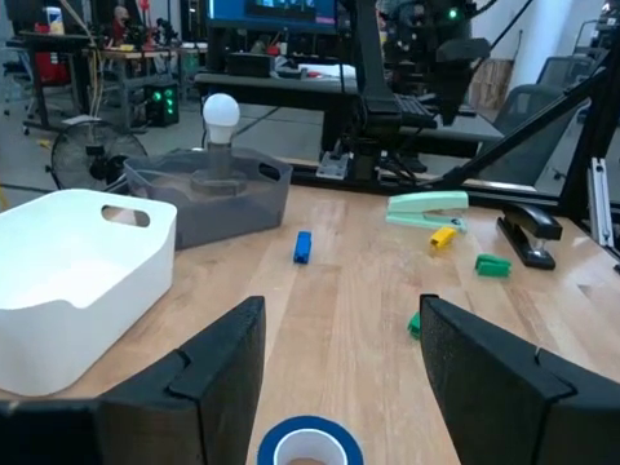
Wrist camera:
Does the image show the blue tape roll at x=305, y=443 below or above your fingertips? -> below
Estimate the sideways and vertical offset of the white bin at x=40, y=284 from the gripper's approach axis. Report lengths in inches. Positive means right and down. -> -10.5, 5.0
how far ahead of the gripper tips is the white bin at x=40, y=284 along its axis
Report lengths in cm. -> 26.7
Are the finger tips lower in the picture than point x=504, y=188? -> yes
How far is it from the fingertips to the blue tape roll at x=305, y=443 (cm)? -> 17.8
